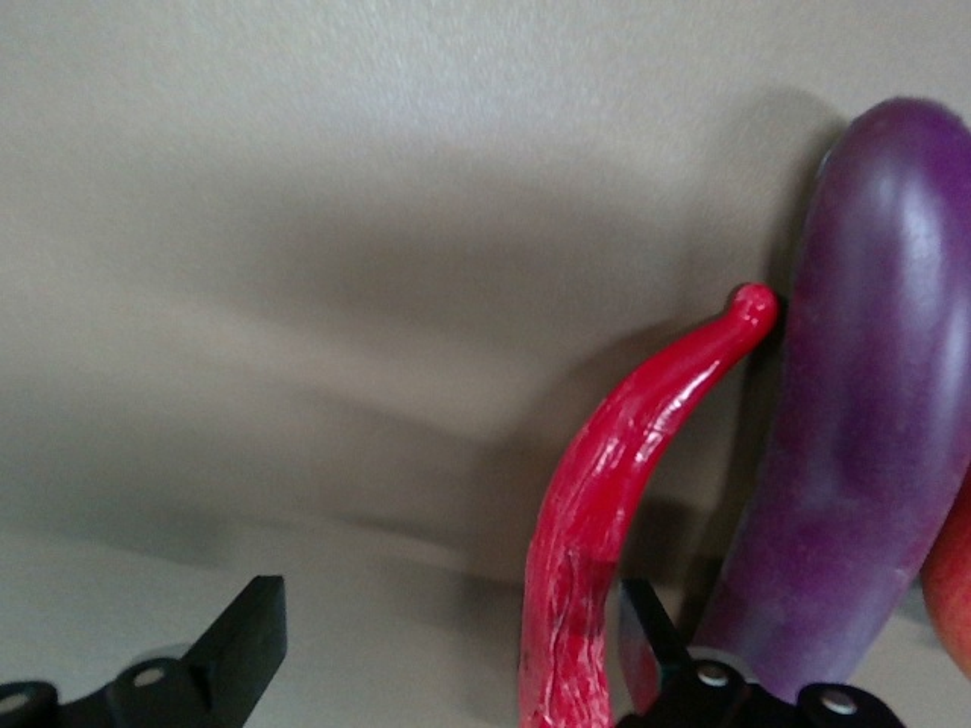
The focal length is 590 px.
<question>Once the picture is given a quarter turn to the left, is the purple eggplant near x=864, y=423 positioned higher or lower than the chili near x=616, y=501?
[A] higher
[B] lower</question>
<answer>A</answer>
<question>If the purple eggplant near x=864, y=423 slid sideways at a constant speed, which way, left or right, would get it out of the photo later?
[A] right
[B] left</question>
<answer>B</answer>
